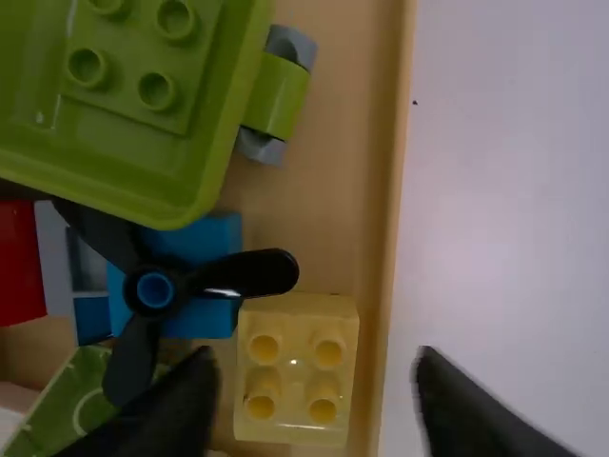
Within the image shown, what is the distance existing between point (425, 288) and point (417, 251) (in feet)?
0.041

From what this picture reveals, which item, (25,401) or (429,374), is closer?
(429,374)

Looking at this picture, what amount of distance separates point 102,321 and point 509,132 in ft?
0.420

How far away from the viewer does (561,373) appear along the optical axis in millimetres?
122

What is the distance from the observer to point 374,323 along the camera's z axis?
0.378 feet

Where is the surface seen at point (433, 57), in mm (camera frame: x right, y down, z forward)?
(34, -50, 105)

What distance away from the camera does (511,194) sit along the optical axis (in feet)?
0.366

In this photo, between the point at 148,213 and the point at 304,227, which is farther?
the point at 304,227

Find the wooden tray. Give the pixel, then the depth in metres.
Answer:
(400, 143), 0.107 metres

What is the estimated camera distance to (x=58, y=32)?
7.7cm

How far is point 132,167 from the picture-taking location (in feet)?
0.265

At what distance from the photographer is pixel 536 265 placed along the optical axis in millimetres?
115

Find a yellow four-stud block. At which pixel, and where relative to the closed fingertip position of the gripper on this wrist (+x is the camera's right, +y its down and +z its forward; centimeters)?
(297, 370), offset (-0.5, 0.2, 0.3)

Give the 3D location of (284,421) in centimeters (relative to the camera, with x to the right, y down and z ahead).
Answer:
(-0.8, 5.1, 10.0)

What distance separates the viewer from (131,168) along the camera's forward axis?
0.081 m

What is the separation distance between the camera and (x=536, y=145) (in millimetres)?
109

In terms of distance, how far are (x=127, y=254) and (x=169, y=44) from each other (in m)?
0.049

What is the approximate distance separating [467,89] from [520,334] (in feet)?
0.258

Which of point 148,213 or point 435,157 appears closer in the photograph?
point 148,213
